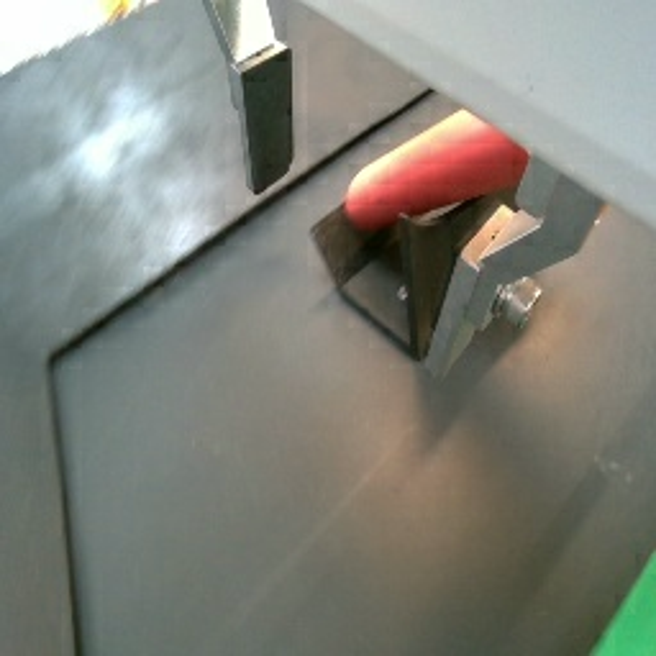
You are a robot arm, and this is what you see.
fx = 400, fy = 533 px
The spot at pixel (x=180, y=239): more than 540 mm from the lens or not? No
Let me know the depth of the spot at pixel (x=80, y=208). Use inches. I'd say 14.2 in.
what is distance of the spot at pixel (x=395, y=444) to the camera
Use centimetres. 21.6 cm or so.
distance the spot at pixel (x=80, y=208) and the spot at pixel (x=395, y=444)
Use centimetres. ~32.2 cm
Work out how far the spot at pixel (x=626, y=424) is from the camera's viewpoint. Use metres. It's about 0.192 m away.
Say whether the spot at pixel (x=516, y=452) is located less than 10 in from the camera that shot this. Yes
